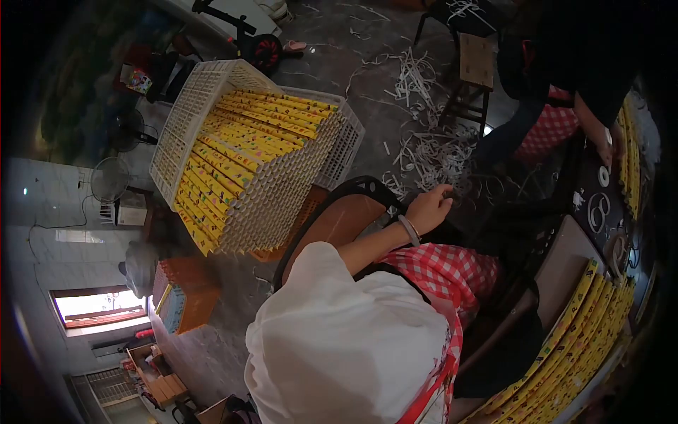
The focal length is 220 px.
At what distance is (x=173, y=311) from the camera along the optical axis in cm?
127.3

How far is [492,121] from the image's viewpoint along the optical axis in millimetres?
1049

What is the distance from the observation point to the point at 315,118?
2.542 ft

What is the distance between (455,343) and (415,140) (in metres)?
1.17

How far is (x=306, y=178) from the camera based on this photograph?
2.930 feet

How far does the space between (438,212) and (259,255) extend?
3.015 ft

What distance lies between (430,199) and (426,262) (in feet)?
0.49

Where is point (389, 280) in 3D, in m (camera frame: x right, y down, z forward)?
(0.089, 0.119, 0.360)

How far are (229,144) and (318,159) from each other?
1.237 feet

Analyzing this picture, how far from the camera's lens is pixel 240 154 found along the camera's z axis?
2.121 ft

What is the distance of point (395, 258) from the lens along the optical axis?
44.4cm

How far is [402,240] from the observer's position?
0.35 metres

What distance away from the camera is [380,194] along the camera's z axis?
601 millimetres

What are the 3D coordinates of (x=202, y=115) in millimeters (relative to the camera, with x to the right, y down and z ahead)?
(-500, -359, 625)

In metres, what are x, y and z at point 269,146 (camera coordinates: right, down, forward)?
(-0.247, -0.237, 0.726)

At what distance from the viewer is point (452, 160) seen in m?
1.09

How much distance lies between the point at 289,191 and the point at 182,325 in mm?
1786
